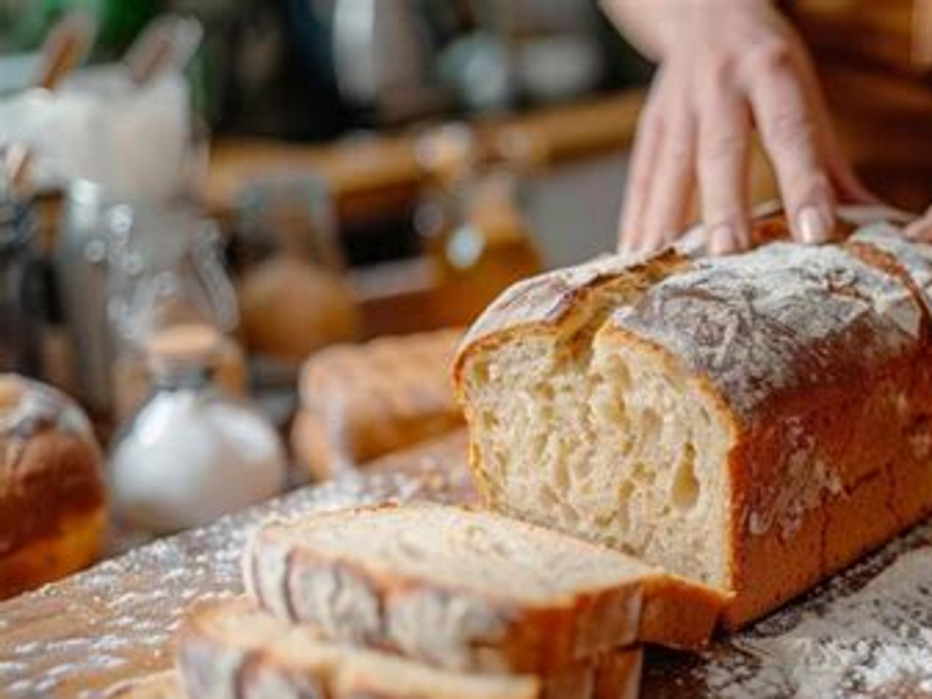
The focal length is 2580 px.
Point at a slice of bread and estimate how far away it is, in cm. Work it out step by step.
Location: (471, 587)
Edge pixels: (244, 565), (714, 620)
Apparent span = √((714 - 244)² + (620 - 565)²) = 473 px
Actual span ≈ 13.5 cm
Distance from the camera = focal length · actual span / apparent span = 2580 · 13.5 / 473 = 73.6 cm
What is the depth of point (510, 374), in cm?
84.1
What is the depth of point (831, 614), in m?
0.831
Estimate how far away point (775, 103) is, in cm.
96.3
